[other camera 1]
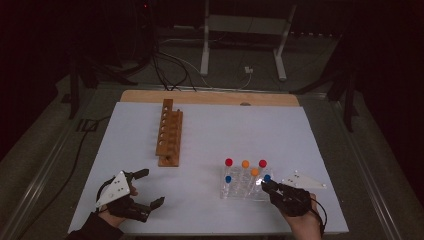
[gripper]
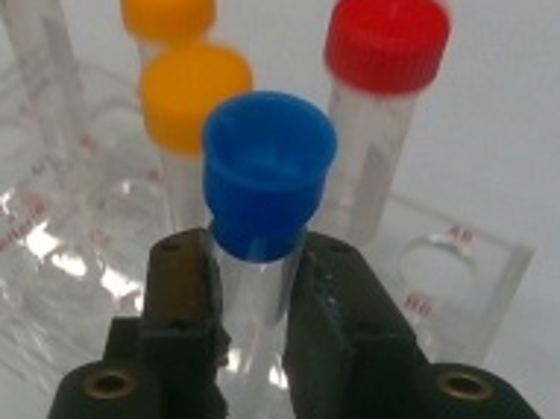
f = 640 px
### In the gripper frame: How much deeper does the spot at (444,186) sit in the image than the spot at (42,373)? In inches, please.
2.6 inches

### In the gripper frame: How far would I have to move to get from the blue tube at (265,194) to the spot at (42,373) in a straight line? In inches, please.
6.5 inches

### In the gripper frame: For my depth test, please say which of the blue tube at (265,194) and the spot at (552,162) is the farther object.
the spot at (552,162)

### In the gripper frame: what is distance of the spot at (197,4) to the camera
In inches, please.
5.3 inches

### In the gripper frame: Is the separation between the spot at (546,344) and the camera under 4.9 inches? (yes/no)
no

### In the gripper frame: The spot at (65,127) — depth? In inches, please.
7.0 inches

